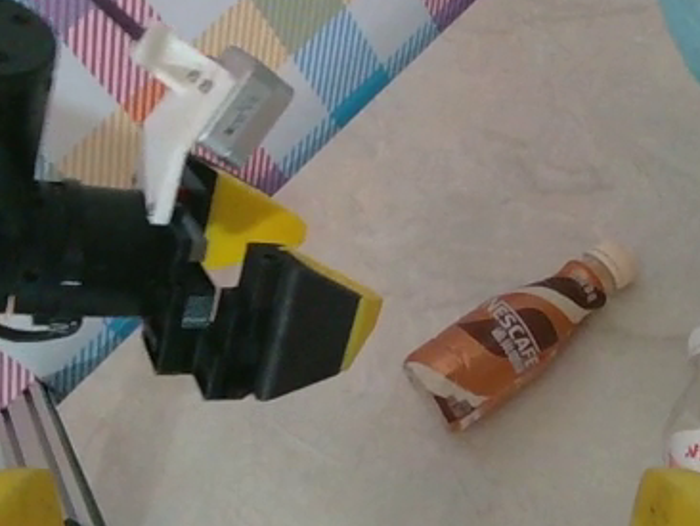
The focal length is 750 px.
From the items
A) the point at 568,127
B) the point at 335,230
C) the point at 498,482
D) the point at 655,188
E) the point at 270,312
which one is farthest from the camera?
the point at 335,230

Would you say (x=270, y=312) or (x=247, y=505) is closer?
(x=270, y=312)

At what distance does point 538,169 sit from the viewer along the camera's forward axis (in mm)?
627

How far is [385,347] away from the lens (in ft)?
1.94

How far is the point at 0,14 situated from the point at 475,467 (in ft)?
1.24

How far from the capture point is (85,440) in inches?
27.57

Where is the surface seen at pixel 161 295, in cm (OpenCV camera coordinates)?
(-7.7, 1.3, 30.8)

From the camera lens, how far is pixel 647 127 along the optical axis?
1.954ft

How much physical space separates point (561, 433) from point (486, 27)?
0.48 meters

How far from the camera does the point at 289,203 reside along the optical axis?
77.7 cm

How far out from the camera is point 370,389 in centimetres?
57.1

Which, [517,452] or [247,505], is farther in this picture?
[247,505]

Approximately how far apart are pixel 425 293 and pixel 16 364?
0.46m

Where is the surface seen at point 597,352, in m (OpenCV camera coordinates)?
(0.161, 0.058, 0.495)

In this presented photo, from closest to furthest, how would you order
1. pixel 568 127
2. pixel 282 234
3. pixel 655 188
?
pixel 282 234 < pixel 655 188 < pixel 568 127

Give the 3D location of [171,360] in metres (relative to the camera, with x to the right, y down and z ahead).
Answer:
(-0.072, 0.039, 0.304)

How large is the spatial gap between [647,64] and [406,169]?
0.754ft

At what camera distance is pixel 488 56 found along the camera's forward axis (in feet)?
2.51

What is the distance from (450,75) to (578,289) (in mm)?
358

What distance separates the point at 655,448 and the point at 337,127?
1.825ft

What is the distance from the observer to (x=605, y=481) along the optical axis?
442mm

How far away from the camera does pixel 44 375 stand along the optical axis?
0.81m

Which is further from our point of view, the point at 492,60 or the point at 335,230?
the point at 492,60
